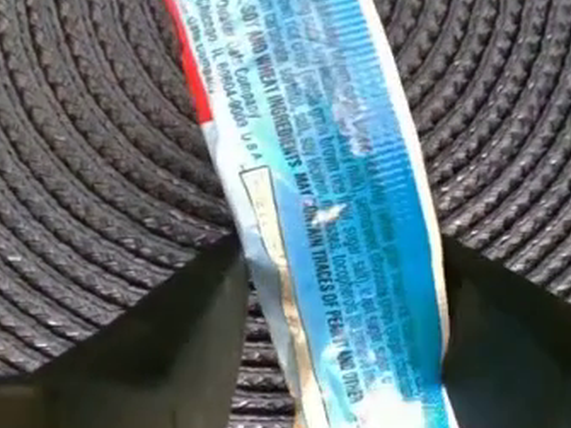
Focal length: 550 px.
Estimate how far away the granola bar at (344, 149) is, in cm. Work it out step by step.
Actual span ≈ 3.2 cm
Opposite edges: (224, 188), (414, 127)
Span in pixels = √((414 - 224)² + (188 - 127)²) = 200 px
Distance = focal length × actual span / span in pixels = 550 × 3.2 / 200 = 8.8 cm
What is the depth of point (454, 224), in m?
0.110
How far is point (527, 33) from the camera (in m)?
0.108
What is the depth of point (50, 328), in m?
0.101
